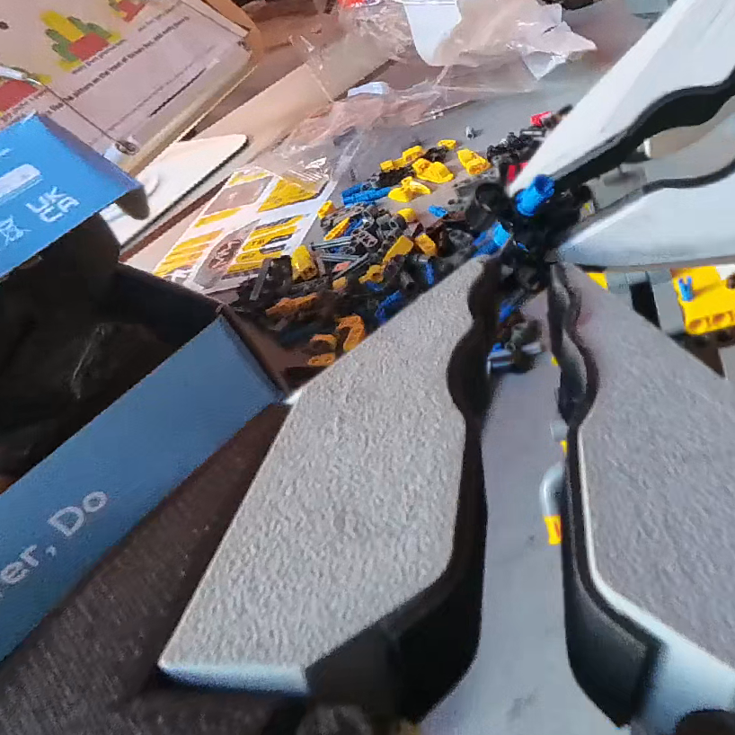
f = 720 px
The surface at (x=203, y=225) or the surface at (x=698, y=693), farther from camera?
the surface at (x=203, y=225)
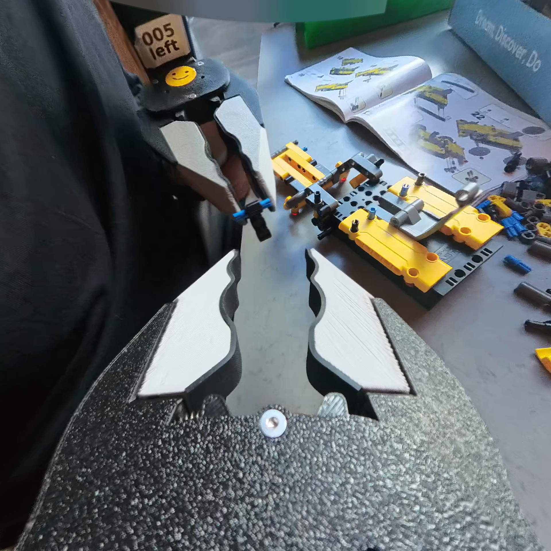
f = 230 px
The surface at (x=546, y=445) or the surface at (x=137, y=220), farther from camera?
the surface at (x=137, y=220)
